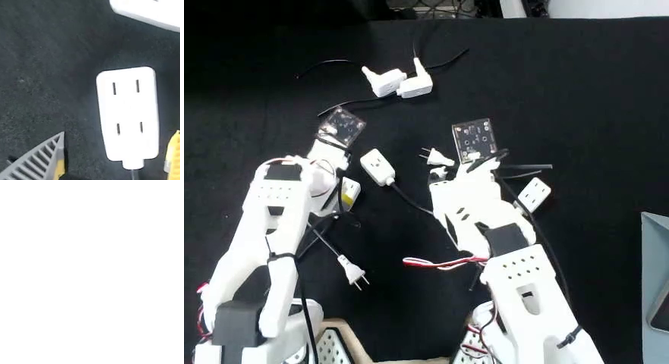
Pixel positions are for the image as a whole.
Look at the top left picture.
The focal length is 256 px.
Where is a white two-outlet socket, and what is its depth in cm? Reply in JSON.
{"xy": [127, 114], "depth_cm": 12.4}
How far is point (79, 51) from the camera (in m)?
0.15
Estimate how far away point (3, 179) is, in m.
0.10
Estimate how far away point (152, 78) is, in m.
0.12
